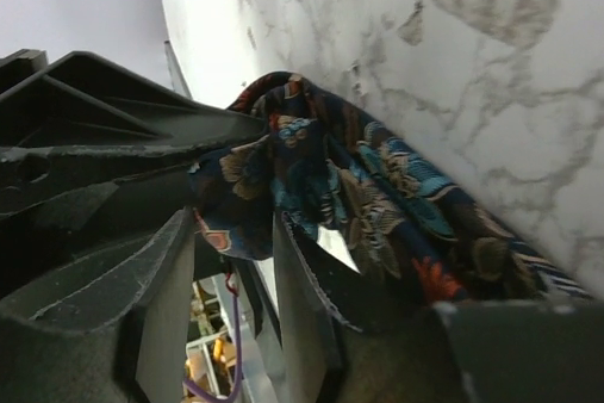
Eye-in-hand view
Does the ray from the fingers go within 1 centimetre of the fabric seen at (328, 166)? True or false?
Answer: false
how far in front of the tool tip is the fabric seen at (328, 166), along the approach
Report lengths in cm.
Answer: 0.8
